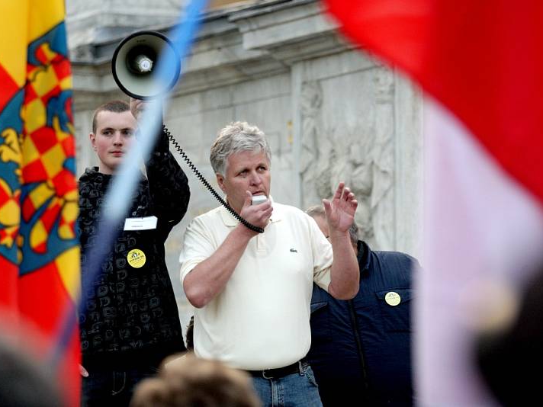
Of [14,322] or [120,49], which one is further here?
[120,49]

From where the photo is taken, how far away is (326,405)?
28.2ft

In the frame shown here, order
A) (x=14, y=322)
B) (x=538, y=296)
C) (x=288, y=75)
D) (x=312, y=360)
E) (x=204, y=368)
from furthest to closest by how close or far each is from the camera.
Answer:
(x=288, y=75) → (x=312, y=360) → (x=14, y=322) → (x=204, y=368) → (x=538, y=296)

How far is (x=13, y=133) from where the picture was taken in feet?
19.2

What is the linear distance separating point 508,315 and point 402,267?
622 cm

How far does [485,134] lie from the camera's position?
3.88 metres

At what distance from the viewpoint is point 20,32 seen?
5.97m

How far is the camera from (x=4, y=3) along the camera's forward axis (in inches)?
234

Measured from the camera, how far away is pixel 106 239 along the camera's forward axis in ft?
24.7

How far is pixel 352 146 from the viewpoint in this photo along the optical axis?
13.9 m

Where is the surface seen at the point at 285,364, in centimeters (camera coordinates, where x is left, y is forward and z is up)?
(-5, 716, -57)

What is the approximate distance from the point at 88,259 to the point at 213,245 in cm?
47

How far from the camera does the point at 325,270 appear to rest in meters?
7.52

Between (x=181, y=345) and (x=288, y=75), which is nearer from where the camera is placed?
(x=181, y=345)

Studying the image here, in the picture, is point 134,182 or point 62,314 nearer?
point 62,314

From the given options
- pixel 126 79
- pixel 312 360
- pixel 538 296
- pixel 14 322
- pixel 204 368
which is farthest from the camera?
pixel 312 360

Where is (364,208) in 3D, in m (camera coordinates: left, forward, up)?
(-0.62, 13.56, -0.03)

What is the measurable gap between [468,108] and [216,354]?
11.2 feet

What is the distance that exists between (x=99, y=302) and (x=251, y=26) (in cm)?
739

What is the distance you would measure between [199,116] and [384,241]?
3125 mm

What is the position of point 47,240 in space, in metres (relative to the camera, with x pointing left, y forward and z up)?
(0.65, 5.86, -0.11)

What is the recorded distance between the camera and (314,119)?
47.3 ft

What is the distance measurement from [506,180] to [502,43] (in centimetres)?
31
